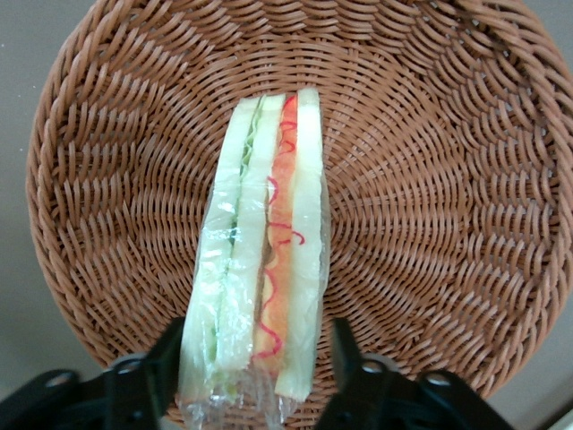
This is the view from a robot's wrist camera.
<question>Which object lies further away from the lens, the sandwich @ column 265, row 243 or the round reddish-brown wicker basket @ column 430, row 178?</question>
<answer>round reddish-brown wicker basket</answer>
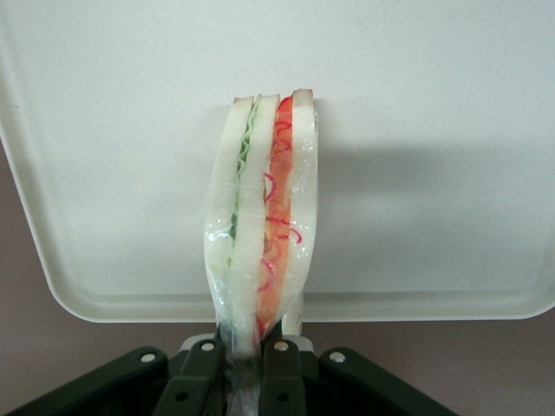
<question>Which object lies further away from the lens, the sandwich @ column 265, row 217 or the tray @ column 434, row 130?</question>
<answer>tray</answer>
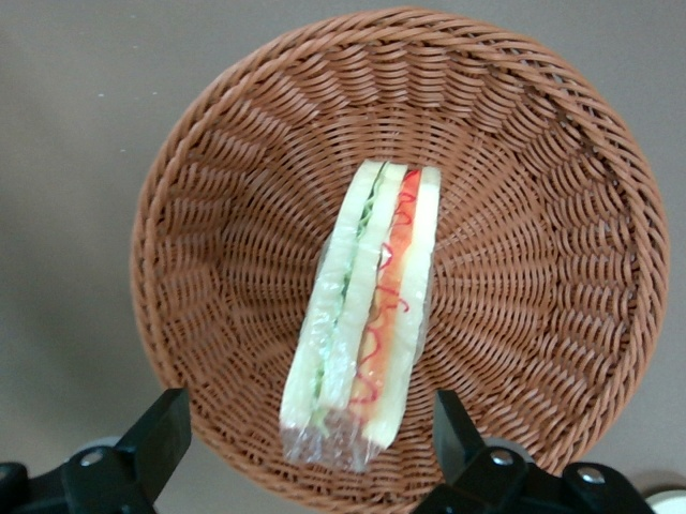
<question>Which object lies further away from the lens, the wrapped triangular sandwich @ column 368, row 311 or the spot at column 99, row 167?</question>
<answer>spot at column 99, row 167</answer>
